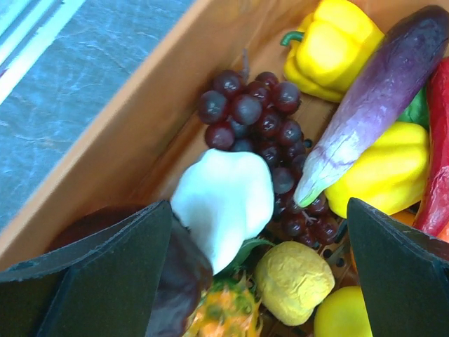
Which edge of the image, right or left, should be trimmed inward to remove the purple aubergine while keeping the pineapple?
Options: right | left
=> right
I want to add a text label beside the purple aubergine on its side away from the gripper. Should it go to the left or right of the purple aubergine?
Options: left | right
=> right
